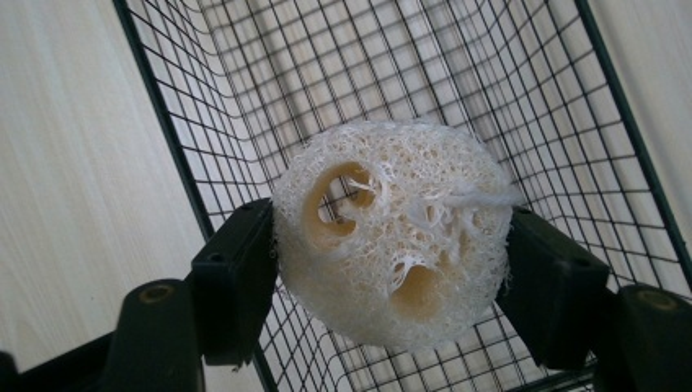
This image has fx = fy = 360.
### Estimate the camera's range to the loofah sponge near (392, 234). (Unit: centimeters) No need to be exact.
8

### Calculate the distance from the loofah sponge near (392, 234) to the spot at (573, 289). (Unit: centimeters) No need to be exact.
4

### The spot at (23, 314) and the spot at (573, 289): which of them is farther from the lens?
spot at (23, 314)

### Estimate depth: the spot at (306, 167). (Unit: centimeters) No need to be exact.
9

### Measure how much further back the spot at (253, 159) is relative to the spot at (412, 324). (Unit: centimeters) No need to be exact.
12

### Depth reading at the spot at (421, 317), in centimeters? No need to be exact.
9

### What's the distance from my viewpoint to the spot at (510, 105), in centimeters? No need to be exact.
19

